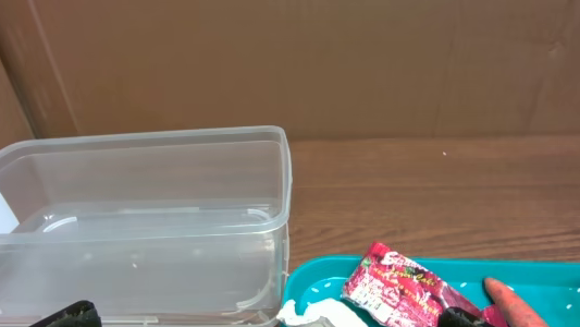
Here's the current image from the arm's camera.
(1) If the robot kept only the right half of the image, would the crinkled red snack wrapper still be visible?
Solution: Yes.
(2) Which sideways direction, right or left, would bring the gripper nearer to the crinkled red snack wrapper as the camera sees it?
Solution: Right.
